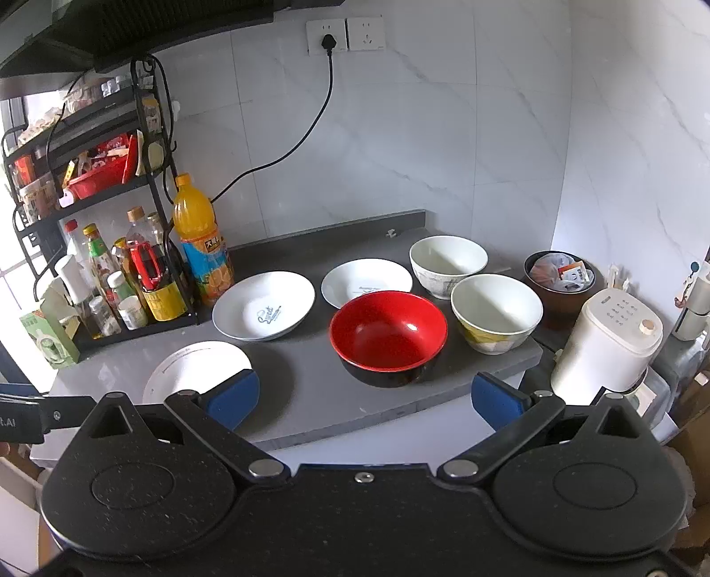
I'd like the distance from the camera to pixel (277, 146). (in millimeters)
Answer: About 656 mm.
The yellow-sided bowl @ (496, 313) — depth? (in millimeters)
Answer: About 543 mm.
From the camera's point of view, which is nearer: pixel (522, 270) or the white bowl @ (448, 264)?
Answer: The white bowl @ (448, 264).
